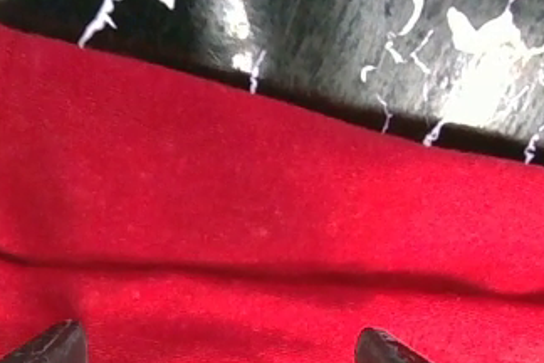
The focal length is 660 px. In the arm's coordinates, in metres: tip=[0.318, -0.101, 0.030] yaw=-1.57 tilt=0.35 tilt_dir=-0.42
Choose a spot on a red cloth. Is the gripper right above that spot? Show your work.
Red cloth: pixel (224, 232)
Spot straight below the gripper: (217, 330)
Offset right in the image ≈ 0.002 m
Offset up in the image ≈ 0.025 m
Image right, in the arm's axes = (cos(yaw), sin(yaw)) = (cos(-1.57), sin(-1.57)) = (0.001, -1.000)
Image up, in the arm's axes = (-sin(yaw), cos(yaw)) = (1.000, 0.001)
Move = offset right × image right + offset up × image up = 0.002 × (0.001, -1.000) + 0.025 × (1.000, 0.001) = (0.025, -0.002) m
Target = tip + move = (0.318, -0.101) + (0.025, -0.002) = (0.343, -0.103) m
Distance to move = √(0.025² + (-0.002)²) = 0.025 m
Lined up (within 0.02 m)? 0.025 ≥ 0.02, so no
